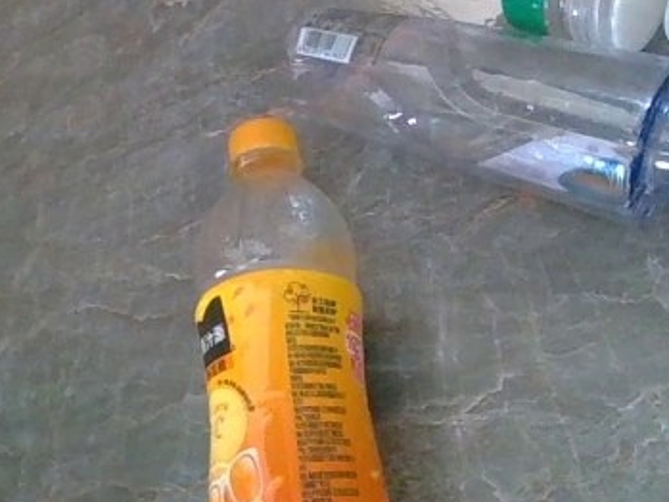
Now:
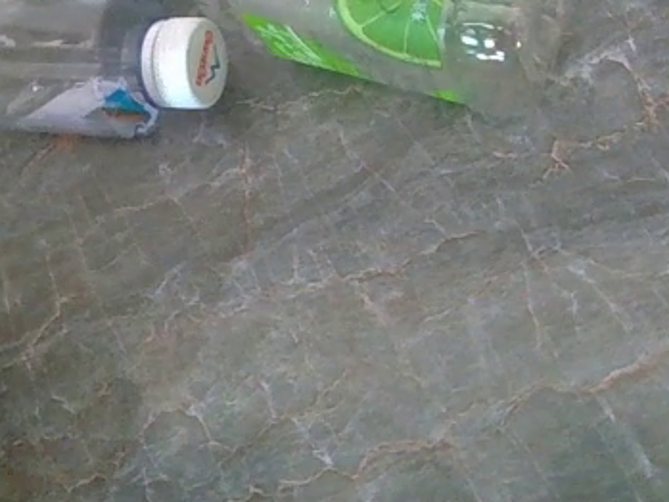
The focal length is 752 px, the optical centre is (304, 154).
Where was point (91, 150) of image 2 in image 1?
[560, 215]
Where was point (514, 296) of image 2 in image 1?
out of view
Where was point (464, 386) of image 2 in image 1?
out of view
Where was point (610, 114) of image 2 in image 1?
out of view
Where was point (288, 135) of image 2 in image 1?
out of view
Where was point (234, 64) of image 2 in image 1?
out of view
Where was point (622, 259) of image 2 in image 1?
out of view
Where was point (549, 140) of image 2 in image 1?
out of view
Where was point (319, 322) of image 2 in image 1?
out of view
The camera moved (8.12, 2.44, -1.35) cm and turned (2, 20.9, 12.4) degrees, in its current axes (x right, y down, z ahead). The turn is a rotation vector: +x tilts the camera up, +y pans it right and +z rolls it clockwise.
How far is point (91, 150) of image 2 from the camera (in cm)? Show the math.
Match in image 1: (560, 215)
Lens distortion: small
Corrected for the turn = (560, 215) rotated by (-2, -20.9, -12.4) degrees = (288, 213)
Parallax in x = 288 − 91 = 197 px
Pixels from centre = 288 − 304 = -16 px
Depth = (focal length × move right − pixels from centre × move ahead) ÷ parallax = (752 × 8.12 − (-16) × (-1.35)) ÷ 197 = (6106.24 − 21.6) ÷ 197 = 6084.64 ÷ 197 = 30.9 cm
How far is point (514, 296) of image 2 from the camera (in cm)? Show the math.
Match in image 1: out of view, so can't triangulate
Depth by eye ≈ 22.7 cm
